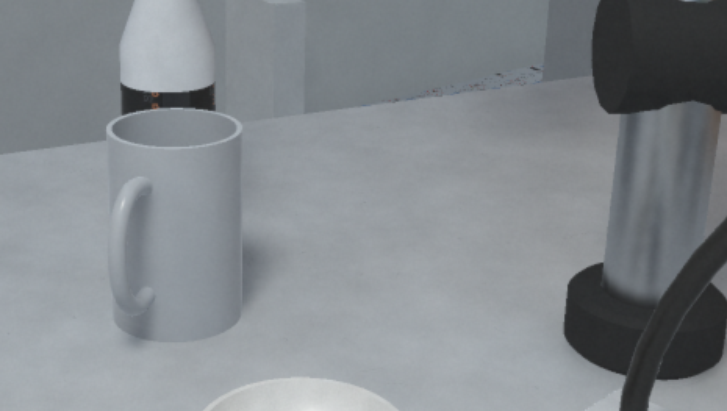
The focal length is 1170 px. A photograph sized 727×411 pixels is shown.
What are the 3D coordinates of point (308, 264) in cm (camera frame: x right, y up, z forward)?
(-3.6, -3.9, 76.9)

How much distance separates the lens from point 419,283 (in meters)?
0.748

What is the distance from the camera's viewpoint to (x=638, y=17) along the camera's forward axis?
585mm

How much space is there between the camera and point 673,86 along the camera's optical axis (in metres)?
0.593

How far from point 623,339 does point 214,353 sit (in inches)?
8.76

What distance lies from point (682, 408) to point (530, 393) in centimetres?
7.8

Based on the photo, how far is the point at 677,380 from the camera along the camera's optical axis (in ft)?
2.117

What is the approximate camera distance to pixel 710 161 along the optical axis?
62.4cm

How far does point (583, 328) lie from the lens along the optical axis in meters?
0.654

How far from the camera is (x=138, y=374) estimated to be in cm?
62.8

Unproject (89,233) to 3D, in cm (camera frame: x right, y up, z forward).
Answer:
(-18.8, -1.9, 80.3)

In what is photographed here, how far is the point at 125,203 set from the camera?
0.607 metres

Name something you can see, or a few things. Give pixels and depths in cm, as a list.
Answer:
- mug [175, 222]: 63.7 cm
